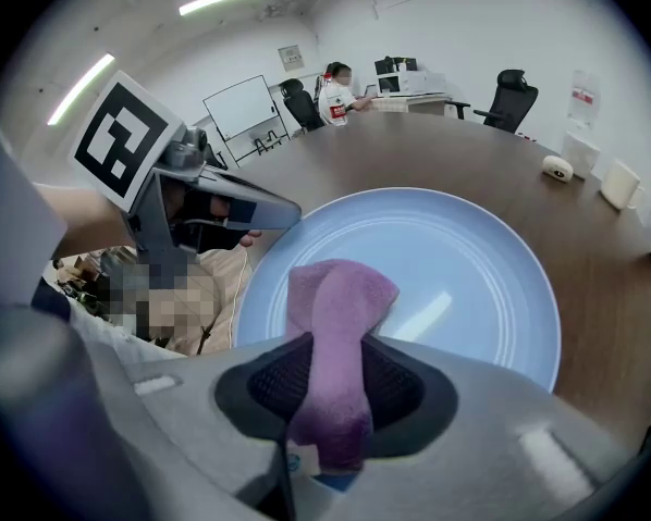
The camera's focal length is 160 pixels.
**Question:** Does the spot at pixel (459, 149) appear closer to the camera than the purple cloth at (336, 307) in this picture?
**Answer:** No.

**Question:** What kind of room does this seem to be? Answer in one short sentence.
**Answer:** It looks like an office or meeting room with white walls, a whiteboard and black office chairs.

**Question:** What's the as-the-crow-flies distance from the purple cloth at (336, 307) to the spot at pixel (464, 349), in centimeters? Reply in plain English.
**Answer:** I get 10.0 cm.

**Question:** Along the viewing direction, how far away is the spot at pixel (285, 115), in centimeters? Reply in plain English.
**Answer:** It's about 280.0 cm away.

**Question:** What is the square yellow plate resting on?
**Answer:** The plate is round and blue, and it's on a table.

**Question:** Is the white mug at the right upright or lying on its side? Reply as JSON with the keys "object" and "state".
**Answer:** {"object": "white mug", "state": "upright"}

